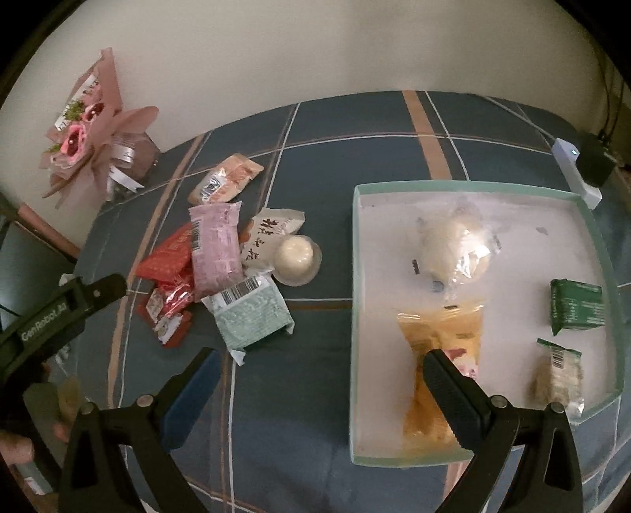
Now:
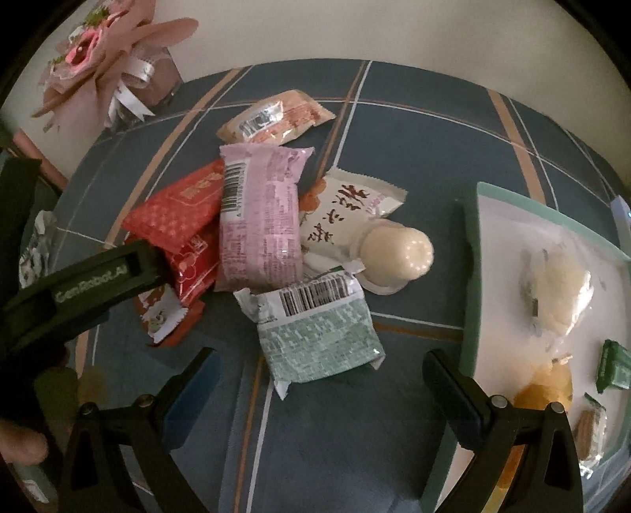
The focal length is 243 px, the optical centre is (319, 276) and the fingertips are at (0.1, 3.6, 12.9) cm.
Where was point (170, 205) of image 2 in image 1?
[164, 255]
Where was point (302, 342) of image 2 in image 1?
[237, 319]
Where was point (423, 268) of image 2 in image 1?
[304, 259]
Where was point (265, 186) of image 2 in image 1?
[212, 232]
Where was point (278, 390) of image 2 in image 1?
[233, 356]
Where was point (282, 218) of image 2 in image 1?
[224, 249]
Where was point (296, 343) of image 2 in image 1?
[234, 320]
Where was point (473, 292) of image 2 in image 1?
[354, 269]
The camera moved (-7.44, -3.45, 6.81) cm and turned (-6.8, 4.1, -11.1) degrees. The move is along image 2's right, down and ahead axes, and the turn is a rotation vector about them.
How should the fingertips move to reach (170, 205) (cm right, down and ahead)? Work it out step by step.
Same point in image 1: (164, 255)
Lens distortion: too large to triangulate
Depth ≈ 13.0 cm
Right of the camera ≈ -9.5 cm
Down from the camera ≈ -4.6 cm
From the fingertips = (right, down, depth) - fingertips = (-9.5, -4.6, 13.0) - (0.1, 3.6, 12.9) = (-9.6, -8.2, 0.1) cm
If I closed now, would that point be between the fingertips? no
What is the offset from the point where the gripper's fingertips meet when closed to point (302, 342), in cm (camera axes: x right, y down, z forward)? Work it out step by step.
Same point in image 1: (237, 319)
Lens distortion: small
Without the rotation = (237, 319) rotated by (6.8, -4.1, 11.1) degrees = (214, 272)
Parallax in x = 214 - 302 = -88 px
Pixels from centre = 214 - 319 = -105 px
Depth = (focal length · move right - pixels from centre · move ahead) / parallax = (243 · (-7.44) - (-105) · 6.81) / (-88) = (-1807.92 - (-715.05)) / (-88) = -1092.87 / (-88) = 12.4 cm
Right of the camera = (x - centre x) · depth / focal length = (302 - 319) · 12.4 / 243 = -0.9 cm
Down from the camera = (y - centre y) · depth / focal length = (342 - 276) · 12.4 / 243 = 3.4 cm
From the fingertips = (right, down, depth) - fingertips = (-0.9, 3.4, 12.4) - (0.1, 3.6, 12.9) = (-1.0, -0.2, -0.5) cm
If I closed now, would that point be between the fingertips? yes
